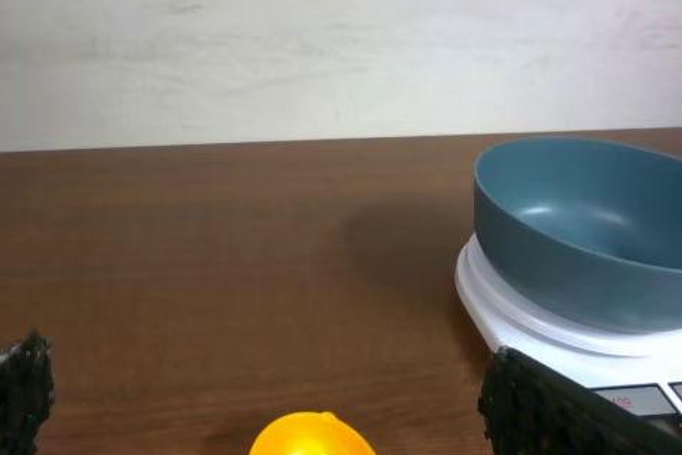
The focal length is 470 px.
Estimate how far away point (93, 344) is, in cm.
32.4
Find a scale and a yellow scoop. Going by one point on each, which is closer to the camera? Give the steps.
Scale: pixel (665, 374), depth ≈ 27.0 cm
Yellow scoop: pixel (308, 436), depth ≈ 23.3 cm
Comparison: 23.3 < 27.0
Closer: yellow scoop
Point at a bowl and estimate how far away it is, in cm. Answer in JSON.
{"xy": [607, 217], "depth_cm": 35.8}
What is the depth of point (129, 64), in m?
0.56
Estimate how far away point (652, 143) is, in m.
0.61
